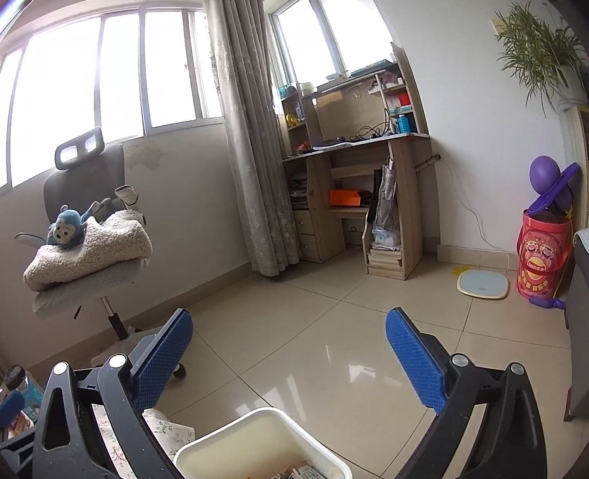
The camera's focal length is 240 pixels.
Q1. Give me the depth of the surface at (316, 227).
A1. 1509 mm

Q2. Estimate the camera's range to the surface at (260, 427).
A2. 317 mm

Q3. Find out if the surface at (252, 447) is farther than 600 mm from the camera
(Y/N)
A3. N

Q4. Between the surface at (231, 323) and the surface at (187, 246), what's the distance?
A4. 563 mm

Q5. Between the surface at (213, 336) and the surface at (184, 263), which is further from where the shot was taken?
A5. the surface at (184, 263)

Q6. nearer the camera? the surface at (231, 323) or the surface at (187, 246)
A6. the surface at (231, 323)

